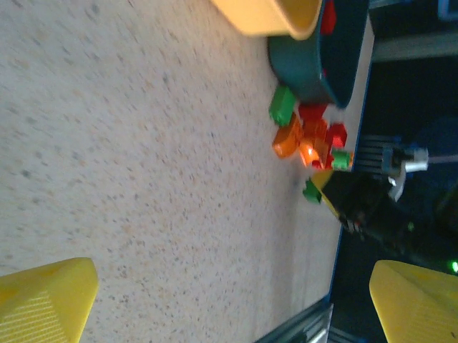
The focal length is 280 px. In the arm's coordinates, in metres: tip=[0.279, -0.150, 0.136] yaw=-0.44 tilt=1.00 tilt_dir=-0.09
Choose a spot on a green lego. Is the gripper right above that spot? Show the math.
Green lego: at (283, 100)
Spot straight below the gripper: (60, 207)
Offset right in the picture ≈ 0.259 m
Offset up in the picture ≈ 0.076 m
Picture right, in the arm's axes = (cos(yaw), sin(yaw)) = (cos(-0.44), sin(-0.44)) = (0.905, -0.426)
Picture up, in the arm's axes = (-sin(yaw), cos(yaw)) = (0.426, 0.905)
Move = offset right · picture right + offset up · picture up = 0.259 · (0.905, -0.426) + 0.076 · (0.426, 0.905) = (0.267, -0.042) m
Target = tip + move = (0.279, -0.150) + (0.267, -0.042) = (0.546, -0.192) m
Distance to move = √(0.267² + (-0.042)²) = 0.270 m
Lined up (within 0.02 m)? 0.270 ≥ 0.02, so no
